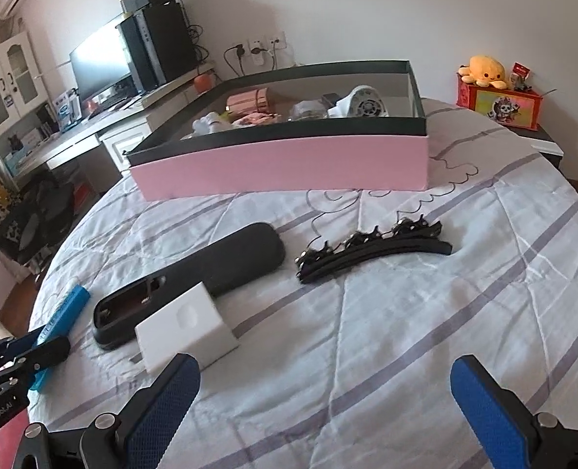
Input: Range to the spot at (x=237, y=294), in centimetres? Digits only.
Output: 17.7
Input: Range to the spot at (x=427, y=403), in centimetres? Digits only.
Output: 10.1
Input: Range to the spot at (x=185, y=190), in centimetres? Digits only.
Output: 28.0
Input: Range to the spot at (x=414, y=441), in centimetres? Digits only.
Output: 9.0
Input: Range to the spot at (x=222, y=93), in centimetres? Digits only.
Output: 42.0
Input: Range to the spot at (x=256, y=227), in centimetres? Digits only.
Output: 20.7
